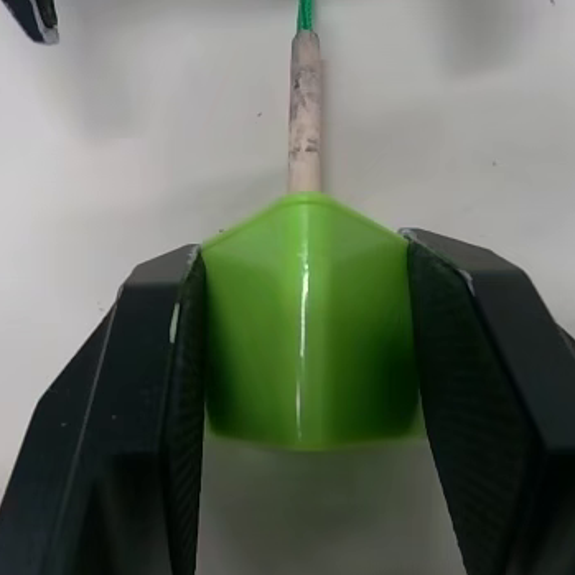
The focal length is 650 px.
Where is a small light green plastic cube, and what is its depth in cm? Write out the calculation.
Position in the image: (305, 318)
Opposite edges: (306, 191), (314, 450)
Span in the image = √((314 − 306)² + (450 − 191)²) = 259 px
Physical span ≈ 3.3 cm
Depth = focal length × physical span / span in the image = 650 × 3.3 / 259 = 8.3 cm
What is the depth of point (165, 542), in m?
0.06
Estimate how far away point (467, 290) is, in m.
0.07
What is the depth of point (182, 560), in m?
0.07
